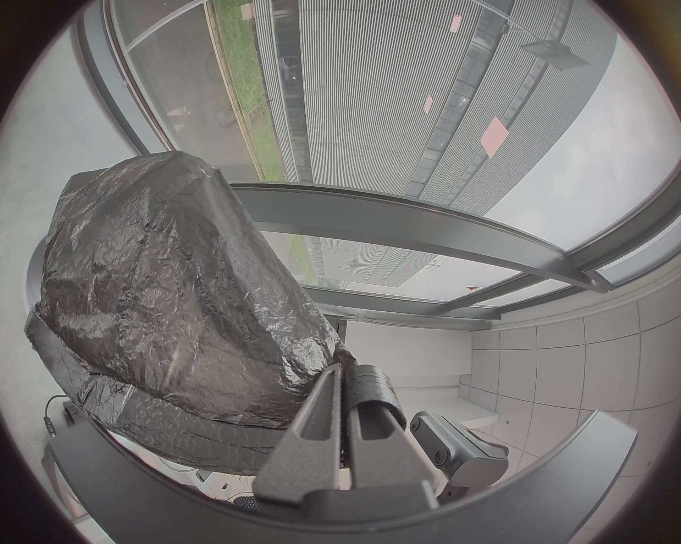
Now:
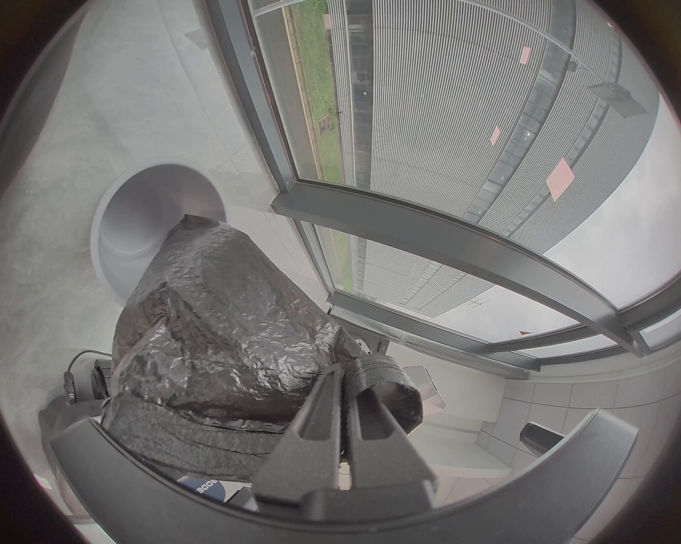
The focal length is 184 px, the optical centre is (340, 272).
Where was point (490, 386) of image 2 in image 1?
[456, 341]
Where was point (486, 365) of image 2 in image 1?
[446, 323]
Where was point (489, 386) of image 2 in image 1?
[455, 341]
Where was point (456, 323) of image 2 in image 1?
[404, 291]
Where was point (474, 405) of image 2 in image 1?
[445, 362]
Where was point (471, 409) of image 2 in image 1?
[443, 366]
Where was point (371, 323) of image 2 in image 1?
[327, 308]
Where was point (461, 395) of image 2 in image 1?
[430, 356]
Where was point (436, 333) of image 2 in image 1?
[389, 303]
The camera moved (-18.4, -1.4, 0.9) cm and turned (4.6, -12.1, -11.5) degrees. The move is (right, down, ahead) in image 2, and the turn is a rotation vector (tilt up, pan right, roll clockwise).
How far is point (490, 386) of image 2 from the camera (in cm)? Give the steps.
In image 1: (456, 341)
Lens distortion: too large to triangulate
Depth by eye: about 205.9 cm
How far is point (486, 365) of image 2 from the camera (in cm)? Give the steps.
In image 1: (446, 323)
Lens distortion: too large to triangulate
Depth by eye: about 190.2 cm
